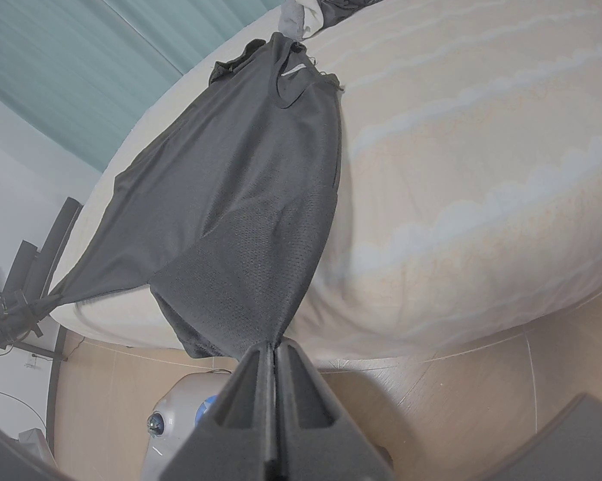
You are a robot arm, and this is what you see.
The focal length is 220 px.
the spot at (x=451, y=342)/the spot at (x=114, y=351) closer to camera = the spot at (x=451, y=342)
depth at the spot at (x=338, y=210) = 134 millimetres
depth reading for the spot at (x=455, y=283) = 109 millimetres
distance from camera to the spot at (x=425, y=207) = 112 millimetres
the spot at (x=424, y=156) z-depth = 121 millimetres
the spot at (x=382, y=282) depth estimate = 120 millimetres
